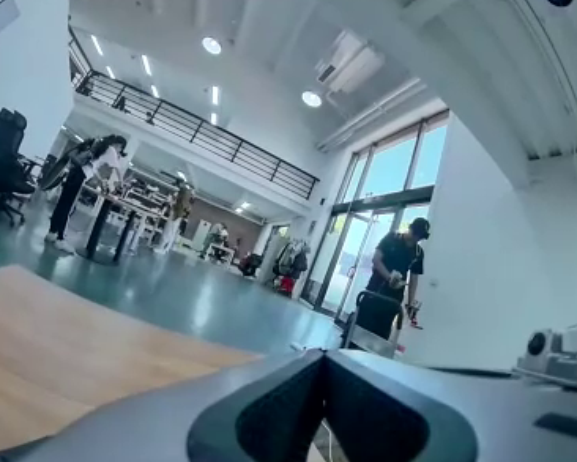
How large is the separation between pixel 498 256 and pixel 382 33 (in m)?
2.293

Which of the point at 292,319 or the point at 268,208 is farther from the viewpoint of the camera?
the point at 268,208

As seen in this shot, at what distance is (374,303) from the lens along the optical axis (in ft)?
6.321

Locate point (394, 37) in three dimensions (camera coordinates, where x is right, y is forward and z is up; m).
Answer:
(0.653, 1.185, 1.276)

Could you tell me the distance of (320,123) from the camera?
22.493 ft

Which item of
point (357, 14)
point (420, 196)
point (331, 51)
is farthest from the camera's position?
point (331, 51)

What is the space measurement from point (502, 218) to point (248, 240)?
6580 millimetres

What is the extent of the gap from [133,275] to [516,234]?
4433mm

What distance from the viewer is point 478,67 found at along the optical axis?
3.978 ft

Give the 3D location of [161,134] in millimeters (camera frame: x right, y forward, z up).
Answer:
(-3373, 5728, 2495)

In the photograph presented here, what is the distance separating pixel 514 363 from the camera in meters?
1.326

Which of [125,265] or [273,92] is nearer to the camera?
[125,265]

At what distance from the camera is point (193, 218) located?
725.4 centimetres

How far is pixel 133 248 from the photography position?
408.0 cm

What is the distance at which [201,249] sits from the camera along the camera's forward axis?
281.42 inches

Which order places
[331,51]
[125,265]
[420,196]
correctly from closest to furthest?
[125,265]
[420,196]
[331,51]

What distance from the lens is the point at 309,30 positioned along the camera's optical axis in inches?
172.86

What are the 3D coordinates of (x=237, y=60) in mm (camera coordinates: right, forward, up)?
(-1582, 5956, 4853)

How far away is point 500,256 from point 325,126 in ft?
20.381

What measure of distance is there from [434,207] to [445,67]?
2.065 meters

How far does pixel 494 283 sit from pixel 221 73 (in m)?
7.785

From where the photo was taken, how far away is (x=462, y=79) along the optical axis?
130.1cm

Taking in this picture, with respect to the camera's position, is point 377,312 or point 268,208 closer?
point 377,312
